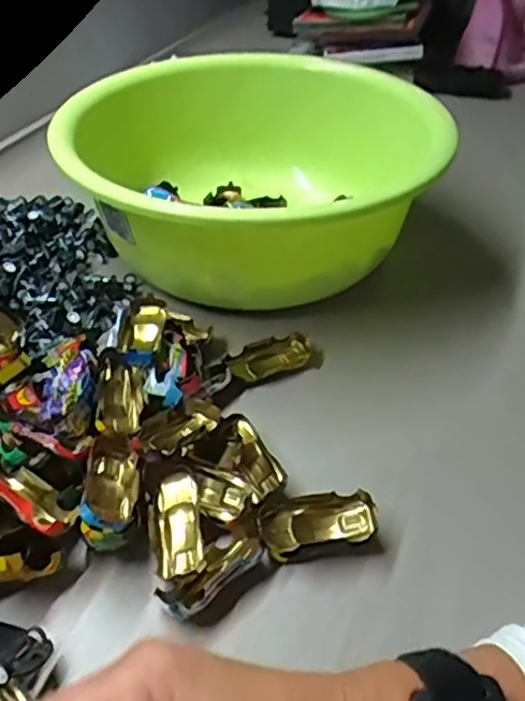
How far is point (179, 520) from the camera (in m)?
0.37
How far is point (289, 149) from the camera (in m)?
0.51
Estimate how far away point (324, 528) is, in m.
0.37
